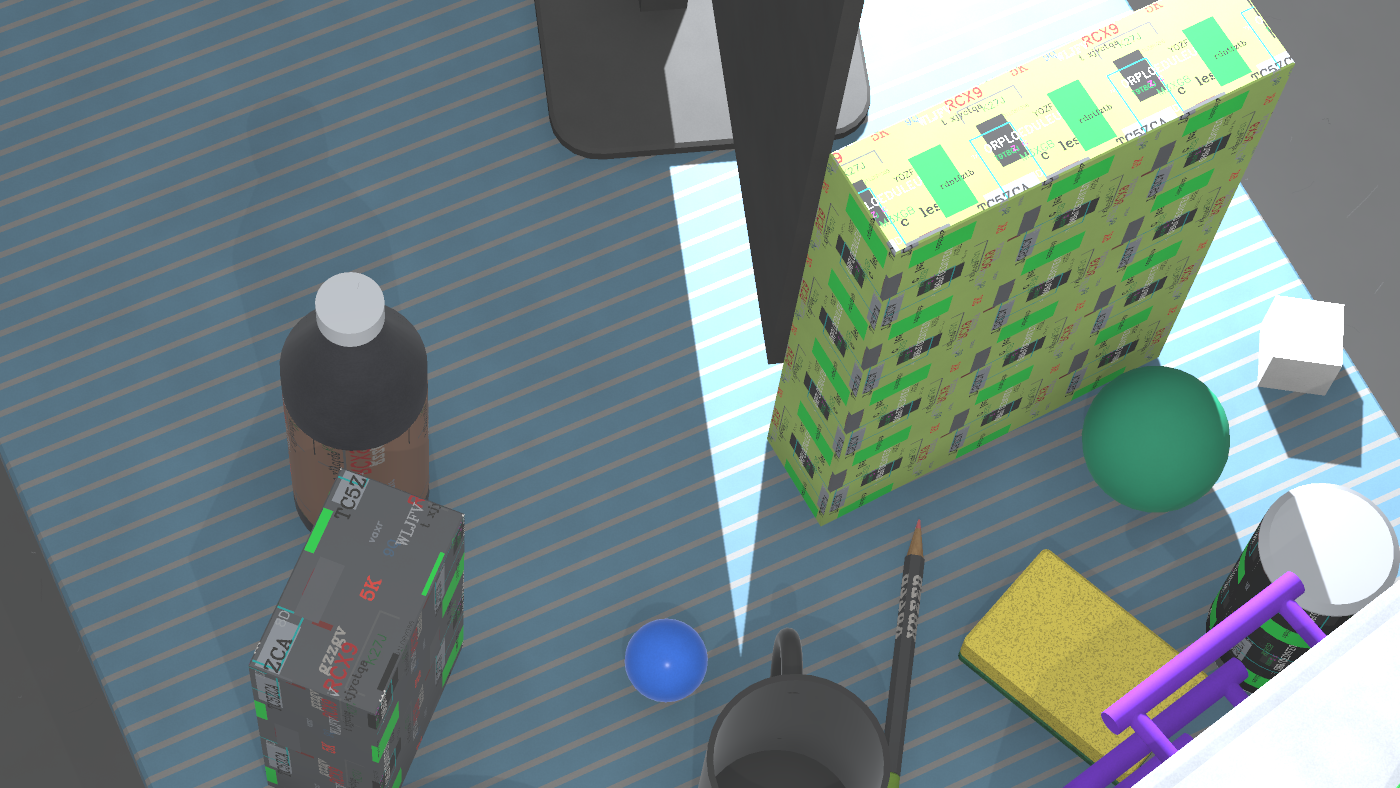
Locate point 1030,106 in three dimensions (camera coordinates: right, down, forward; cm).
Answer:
(14.0, -12.2, 135.8)

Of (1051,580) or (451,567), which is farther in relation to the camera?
(1051,580)

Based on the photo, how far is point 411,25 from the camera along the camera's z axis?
169.5cm

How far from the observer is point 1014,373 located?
1542 millimetres

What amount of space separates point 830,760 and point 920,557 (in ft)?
0.386

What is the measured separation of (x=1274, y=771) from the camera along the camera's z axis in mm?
1211

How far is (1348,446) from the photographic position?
64.17 inches

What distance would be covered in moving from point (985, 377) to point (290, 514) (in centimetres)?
34.7

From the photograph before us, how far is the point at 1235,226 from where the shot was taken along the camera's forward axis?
167.9 centimetres

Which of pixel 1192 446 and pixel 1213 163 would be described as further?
pixel 1192 446

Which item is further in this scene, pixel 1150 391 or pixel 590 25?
pixel 590 25

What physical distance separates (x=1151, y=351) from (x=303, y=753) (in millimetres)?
483

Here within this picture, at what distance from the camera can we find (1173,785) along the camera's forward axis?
1.226 metres

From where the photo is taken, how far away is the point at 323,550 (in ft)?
4.556

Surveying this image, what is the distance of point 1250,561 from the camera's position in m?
1.488

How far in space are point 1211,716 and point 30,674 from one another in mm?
1058

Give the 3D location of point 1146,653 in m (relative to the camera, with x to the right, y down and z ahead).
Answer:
(0.216, 0.125, 1.548)

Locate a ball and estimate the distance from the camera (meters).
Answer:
(1156, 439), 1.548 meters

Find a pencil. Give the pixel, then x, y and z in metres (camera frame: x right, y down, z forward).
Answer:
[904, 654], at (0.099, 0.126, 1.555)
